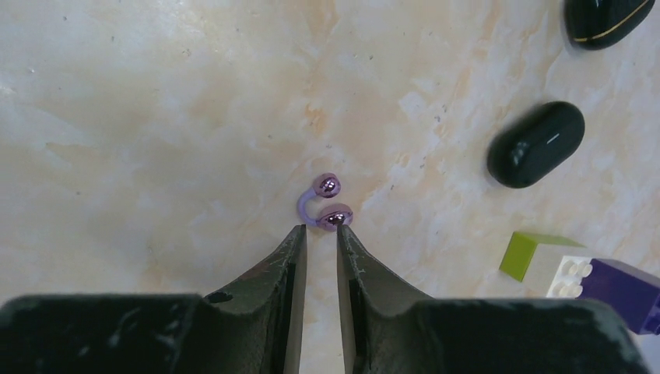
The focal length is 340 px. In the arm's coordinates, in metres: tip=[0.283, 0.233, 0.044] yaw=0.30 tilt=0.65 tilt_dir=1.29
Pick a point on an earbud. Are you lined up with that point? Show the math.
Earbud: at (326, 186)
Going straight down, the gripper lands at: (299, 210)
Offset right in the image ≈ 0.014 m
Offset up in the image ≈ 0.012 m
Image right, in the arm's axes = (cos(yaw), sin(yaw)) = (cos(0.30), sin(0.30)) = (0.955, 0.296)
Image up, in the arm's axes = (-sin(yaw), cos(yaw)) = (-0.296, 0.955)
Move = offset right · image right + offset up · image up = 0.014 · (0.955, 0.296) + 0.012 · (-0.296, 0.955) = (0.010, 0.016) m
New position = tip + move = (0.283, 0.233) + (0.010, 0.016) = (0.293, 0.249) m
Distance to move = √(0.010² + 0.016²) = 0.019 m
Lined up (within 0.02 m)? 0.019 < 0.02, so yes
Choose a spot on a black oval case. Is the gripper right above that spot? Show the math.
Black oval case: at (530, 148)
Going straight down, the gripper lands at: (299, 210)
Offset right in the image ≈ 0.132 m
Offset up in the image ≈ 0.028 m
Image right, in the arm's axes = (cos(yaw), sin(yaw)) = (cos(0.30), sin(0.30)) = (0.955, 0.296)
Image up, in the arm's axes = (-sin(yaw), cos(yaw)) = (-0.296, 0.955)
Move = offset right · image right + offset up · image up = 0.132 · (0.955, 0.296) + 0.028 · (-0.296, 0.955) = (0.118, 0.066) m
New position = tip + move = (0.283, 0.233) + (0.118, 0.066) = (0.401, 0.299) m
Distance to move = √(0.118² + 0.066²) = 0.135 m
Lined up (within 0.02 m)? 0.135 ≥ 0.02, so no
